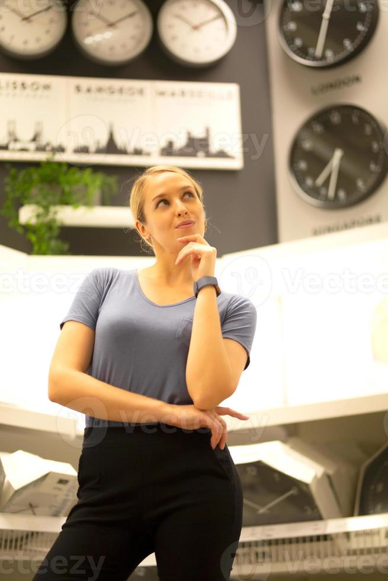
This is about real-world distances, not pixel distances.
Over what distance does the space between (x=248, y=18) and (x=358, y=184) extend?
3.32 feet

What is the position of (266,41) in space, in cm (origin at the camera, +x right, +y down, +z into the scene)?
(34, -116, 315)

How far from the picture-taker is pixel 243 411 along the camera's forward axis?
206cm

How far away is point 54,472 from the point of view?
1.76 metres

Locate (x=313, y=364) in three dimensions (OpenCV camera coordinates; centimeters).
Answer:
(38, 23, 212)

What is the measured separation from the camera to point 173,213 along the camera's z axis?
47.6 inches

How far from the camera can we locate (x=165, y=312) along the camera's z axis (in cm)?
113

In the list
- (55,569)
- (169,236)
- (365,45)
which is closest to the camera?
(55,569)

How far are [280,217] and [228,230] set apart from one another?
0.24 metres

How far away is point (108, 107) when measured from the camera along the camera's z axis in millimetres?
2932

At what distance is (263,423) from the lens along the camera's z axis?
1.88 meters

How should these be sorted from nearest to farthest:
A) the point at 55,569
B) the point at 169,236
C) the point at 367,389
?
the point at 55,569 → the point at 169,236 → the point at 367,389

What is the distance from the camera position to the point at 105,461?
102 cm

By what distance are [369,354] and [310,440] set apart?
1.11 ft

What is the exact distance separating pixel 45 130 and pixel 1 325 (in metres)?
1.13

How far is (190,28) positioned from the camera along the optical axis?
302 cm

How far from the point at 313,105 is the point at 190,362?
2.20 metres

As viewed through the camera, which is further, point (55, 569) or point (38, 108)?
point (38, 108)

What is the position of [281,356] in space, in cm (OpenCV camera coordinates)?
(28, 21, 217)

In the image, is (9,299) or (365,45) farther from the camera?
(365,45)

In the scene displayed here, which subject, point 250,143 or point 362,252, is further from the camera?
point 250,143

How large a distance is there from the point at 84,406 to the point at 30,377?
40.5 inches

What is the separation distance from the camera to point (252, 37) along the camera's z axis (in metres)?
3.14
